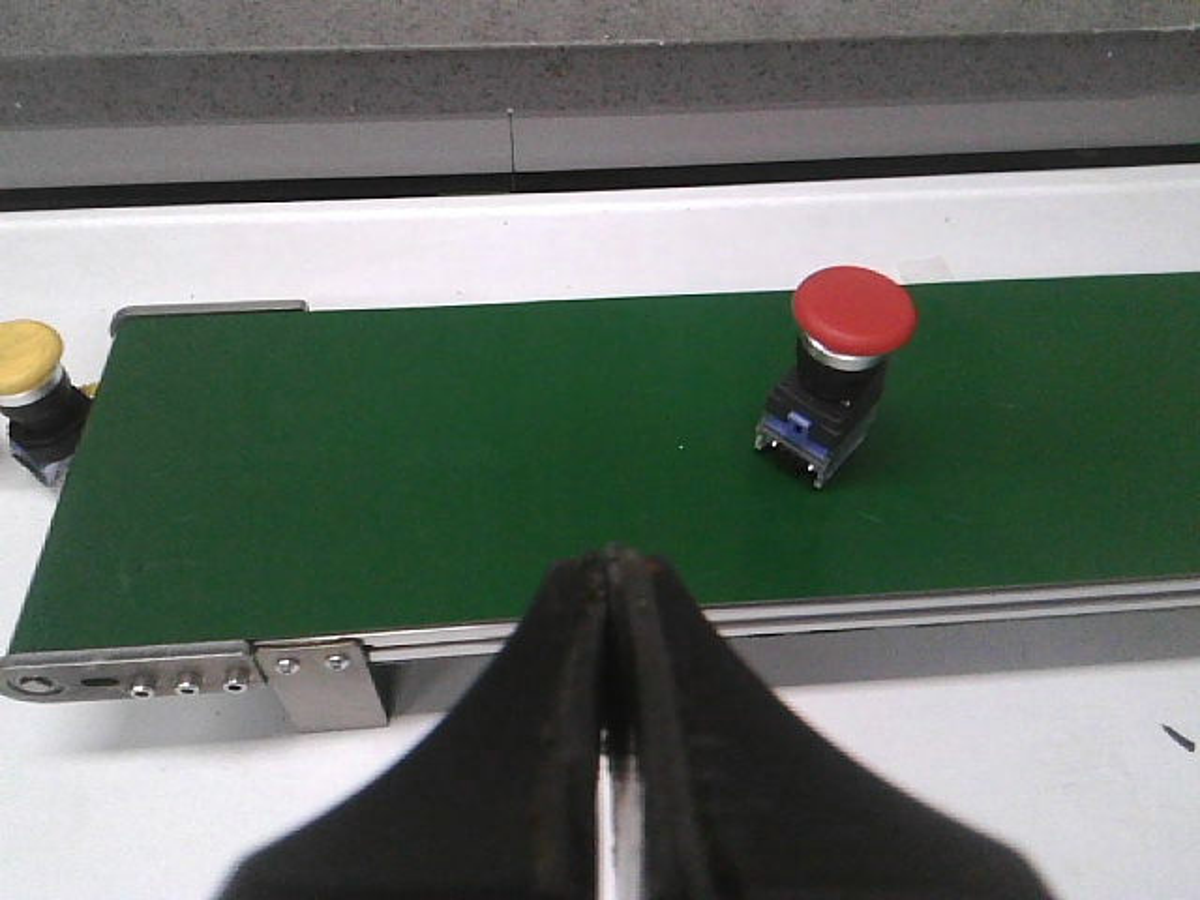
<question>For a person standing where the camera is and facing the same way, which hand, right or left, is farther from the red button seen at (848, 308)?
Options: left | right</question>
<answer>left</answer>
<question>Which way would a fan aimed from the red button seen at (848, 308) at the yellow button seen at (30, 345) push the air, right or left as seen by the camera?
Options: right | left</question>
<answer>left</answer>
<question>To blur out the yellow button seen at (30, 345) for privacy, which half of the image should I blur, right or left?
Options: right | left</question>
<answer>left</answer>
